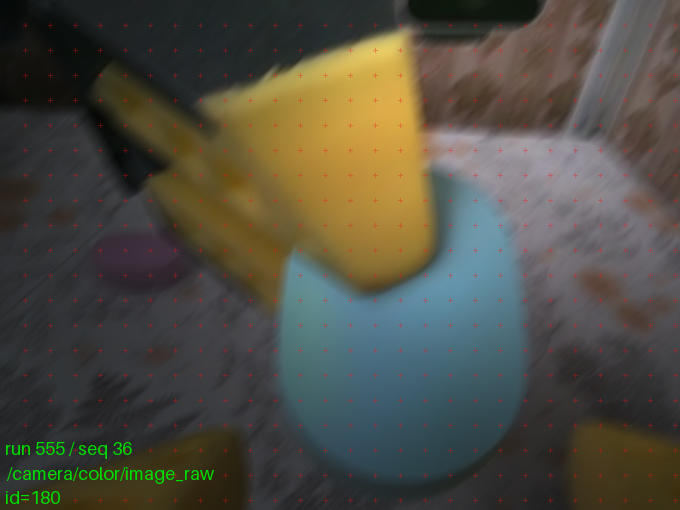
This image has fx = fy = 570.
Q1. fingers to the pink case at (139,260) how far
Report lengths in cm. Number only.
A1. 34.3

